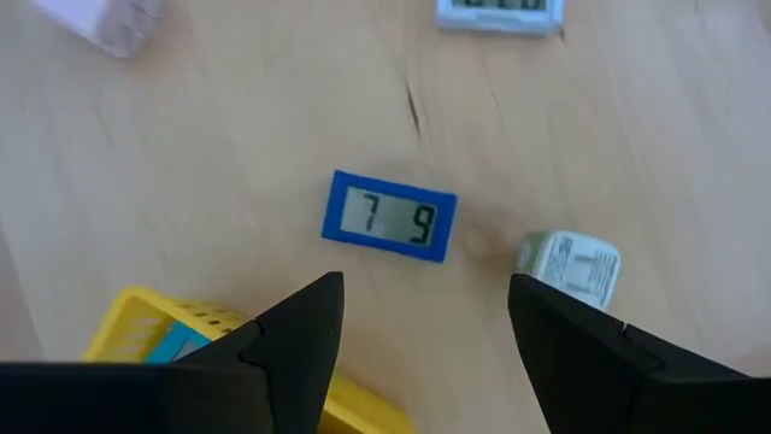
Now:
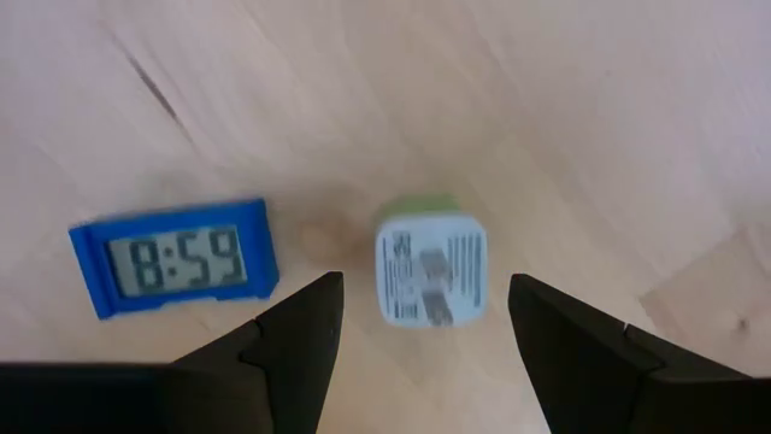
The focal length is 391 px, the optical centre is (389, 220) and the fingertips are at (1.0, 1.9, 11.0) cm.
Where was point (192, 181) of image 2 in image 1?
[411, 173]
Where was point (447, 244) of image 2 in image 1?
[594, 255]
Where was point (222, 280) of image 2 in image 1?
[411, 241]
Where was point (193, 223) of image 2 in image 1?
[409, 195]
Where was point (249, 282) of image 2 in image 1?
[430, 249]
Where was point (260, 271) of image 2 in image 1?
[439, 244]
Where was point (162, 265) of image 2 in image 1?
[375, 216]
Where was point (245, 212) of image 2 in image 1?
[444, 200]
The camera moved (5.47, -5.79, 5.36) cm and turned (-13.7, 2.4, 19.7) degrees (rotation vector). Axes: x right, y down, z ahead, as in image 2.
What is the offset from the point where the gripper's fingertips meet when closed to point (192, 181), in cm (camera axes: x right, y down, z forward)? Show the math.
Match in image 1: (411, 173)
Lens distortion: small
Corrected for the turn = (411, 173) rotated by (13.7, -2.4, -19.7) degrees = (361, 73)
Shift in x = 361 - 192 = 169 px
Pixels from centre = 361 - 389 = -28 px
Depth = (focal length × move right - pixels from centre × move ahead) / shift = (391 × 5.47 - (-28) × 5.36) / 169 = (2138.77 - (-150.08)) / 169 = 2288.85 / 169 = 13.5 cm
Right of the camera = (x - centre x) × depth / focal length = (192 - 389) × 13.5 / 391 = -6.8 cm
Down from the camera = (y - centre y) × depth / focal length = (181 - 220) × 13.5 / 391 = -1.3 cm
From the fingertips = (right, down, depth) - fingertips = (-6.8, -1.3, 13.5) - (1.0, 1.9, 11.0) = (-7.8, -3.2, 2.5) cm
Is that point where the fingertips would close? no
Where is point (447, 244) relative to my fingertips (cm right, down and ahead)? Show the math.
Match in image 1: (594, 255)
Lens distortion: small
Corrected for the turn = (594, 255) rotated by (13.7, -2.4, -19.7) degrees = (563, 94)
Shift in y = 94 - 244 = -150 px
Pixels from centre = 94 - 220 = -126 px
Depth = (focal length × move down - pixels from centre × move ahead) / shift = (391 × (-5.79) - (-126) × 5.36) / (-150) = (-2263.89 - (-675.36)) / (-150) = -1588.53 / (-150) = 10.6 cm
Right of the camera = (x - centre x) × depth / focal length = (447 - 389) × 10.6 / 391 = 1.6 cm
Down from the camera = (y - centre y) × depth / focal length = (244 - 220) × 10.6 / 391 = 0.7 cm
From the fingertips = (right, down, depth) - fingertips = (1.6, 0.7, 10.6) - (1.0, 1.9, 11.0) = (0.6, -1.2, -0.4) cm
Is that point where the fingertips would close? maybe
